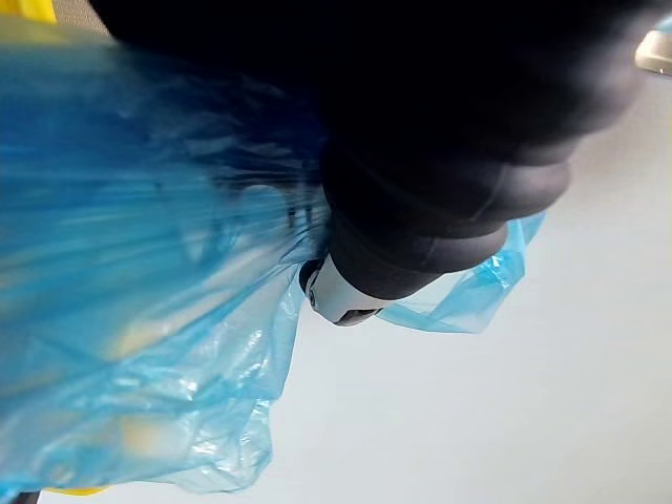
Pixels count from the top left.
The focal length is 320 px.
Seen from the camera, which is farther off, the surface at (71, 123) or the surface at (130, 293)? Answer: the surface at (130, 293)
Please report the distance between the lens and the surface at (180, 90). Answer: about 8.7 centimeters
Find the distance between the surface at (65, 470) and the camera. Answer: about 13.0 centimeters
Quick check: how far is the surface at (71, 123) from the surface at (65, 470)? Answer: about 13.8 centimeters
Looking at this photo, is the surface at (411, 270) or the surface at (123, 279) farther from where the picture was taken? Answer: the surface at (123, 279)
From the camera, how far is the surface at (335, 202)? Answer: about 7.6 centimeters
Calculate the distance from the surface at (123, 279) to the surface at (411, 270). Answer: about 9.7 centimeters
